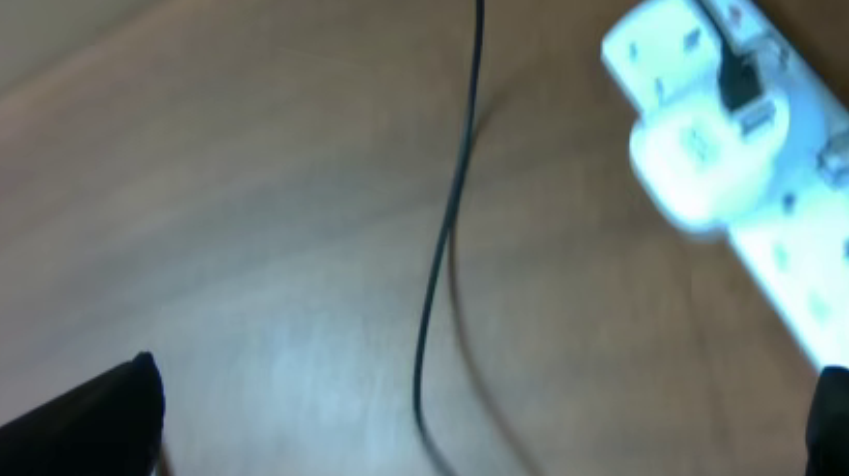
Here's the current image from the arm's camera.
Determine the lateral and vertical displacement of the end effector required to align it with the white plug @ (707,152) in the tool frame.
right by 7.9 cm, down by 3.0 cm
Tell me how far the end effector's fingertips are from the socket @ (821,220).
20.2 cm
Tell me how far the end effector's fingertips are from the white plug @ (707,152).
17.3 cm
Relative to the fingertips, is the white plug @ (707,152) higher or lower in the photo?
higher
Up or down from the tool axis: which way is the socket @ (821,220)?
down
